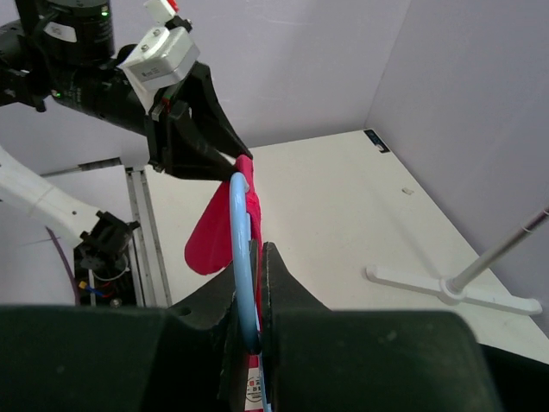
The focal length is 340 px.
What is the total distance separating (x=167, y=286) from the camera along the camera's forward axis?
668 millimetres

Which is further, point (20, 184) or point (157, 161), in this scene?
point (20, 184)

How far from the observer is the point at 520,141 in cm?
67.0

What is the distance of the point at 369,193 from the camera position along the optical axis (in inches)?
35.02

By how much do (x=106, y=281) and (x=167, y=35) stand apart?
53.5cm

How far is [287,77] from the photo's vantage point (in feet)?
2.869

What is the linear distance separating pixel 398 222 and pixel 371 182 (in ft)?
0.453

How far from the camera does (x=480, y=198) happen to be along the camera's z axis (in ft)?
2.563

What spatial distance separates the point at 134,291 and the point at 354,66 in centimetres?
78.6

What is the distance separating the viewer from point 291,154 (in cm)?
95.7

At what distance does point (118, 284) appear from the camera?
648 millimetres

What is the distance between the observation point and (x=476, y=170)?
30.49 inches

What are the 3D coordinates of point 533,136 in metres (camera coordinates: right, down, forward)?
(0.499, -0.135, 0.647)

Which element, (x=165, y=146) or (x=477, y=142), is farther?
(x=477, y=142)

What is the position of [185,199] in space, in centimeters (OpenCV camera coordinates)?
(-21.5, -1.6, 81.3)

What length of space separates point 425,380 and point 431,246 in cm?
85.3

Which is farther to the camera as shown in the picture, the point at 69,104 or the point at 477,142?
the point at 477,142

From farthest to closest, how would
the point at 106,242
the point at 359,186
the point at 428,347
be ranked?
the point at 359,186
the point at 106,242
the point at 428,347

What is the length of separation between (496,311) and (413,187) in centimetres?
35.9

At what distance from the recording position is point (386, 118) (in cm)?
100.6

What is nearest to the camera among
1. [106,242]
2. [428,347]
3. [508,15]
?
[428,347]

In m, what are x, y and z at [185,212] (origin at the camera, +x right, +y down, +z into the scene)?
(-0.208, 0.014, 0.788)

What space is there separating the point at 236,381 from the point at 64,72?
0.347 metres
